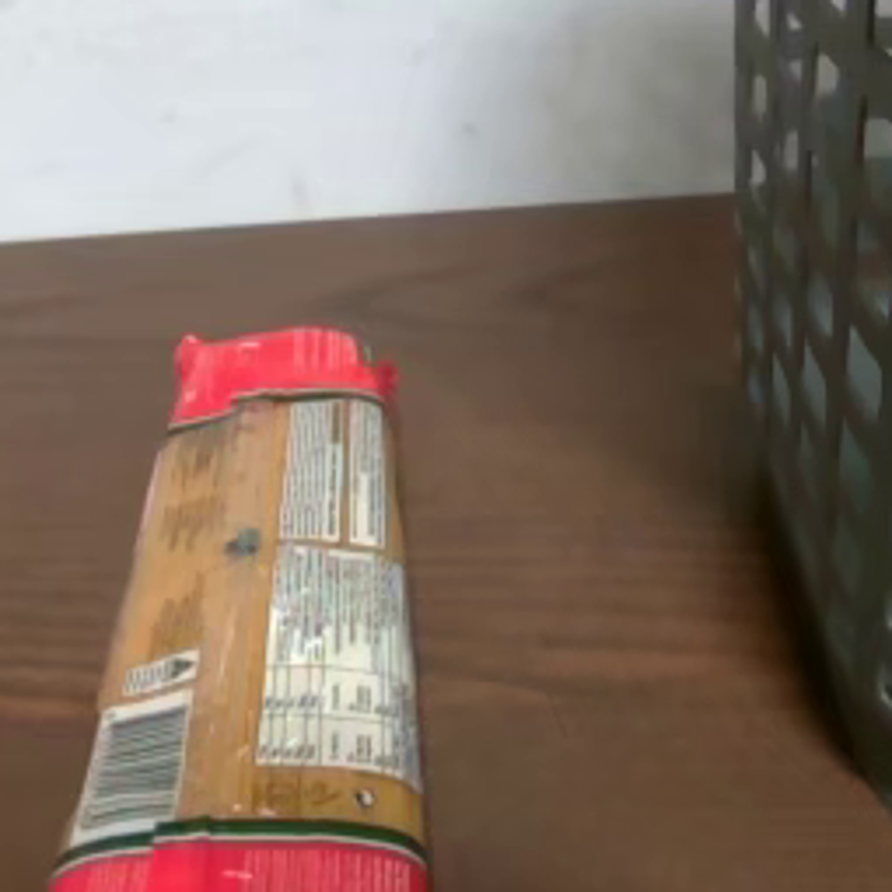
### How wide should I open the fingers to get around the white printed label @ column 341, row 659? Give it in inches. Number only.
1.6

